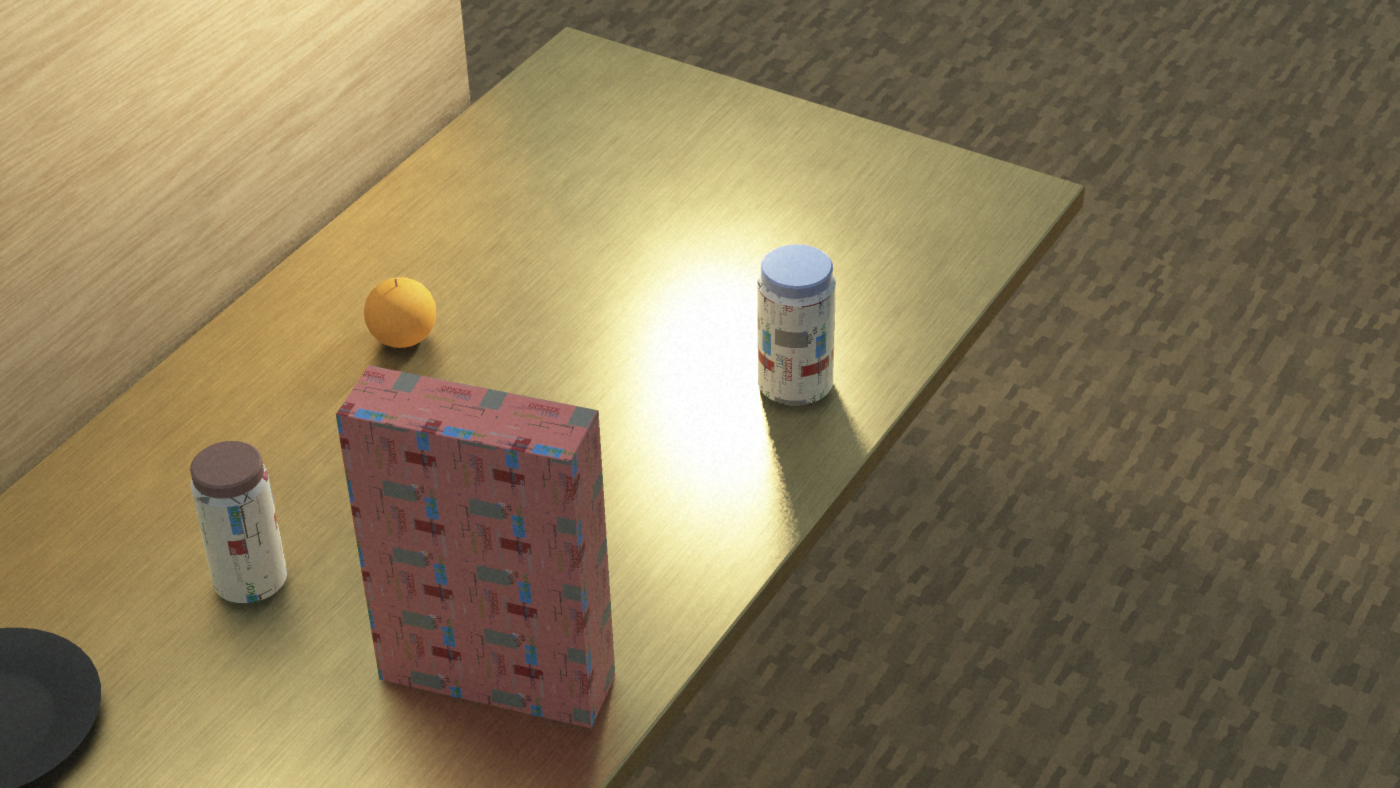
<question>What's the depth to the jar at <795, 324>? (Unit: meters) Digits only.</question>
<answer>2.06</answer>
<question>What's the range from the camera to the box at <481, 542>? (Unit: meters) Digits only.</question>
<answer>1.72</answer>
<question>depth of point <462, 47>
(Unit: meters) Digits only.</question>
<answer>2.79</answer>
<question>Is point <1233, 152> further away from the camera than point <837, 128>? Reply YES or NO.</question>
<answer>YES</answer>
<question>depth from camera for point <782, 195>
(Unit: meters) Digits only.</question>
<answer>2.40</answer>
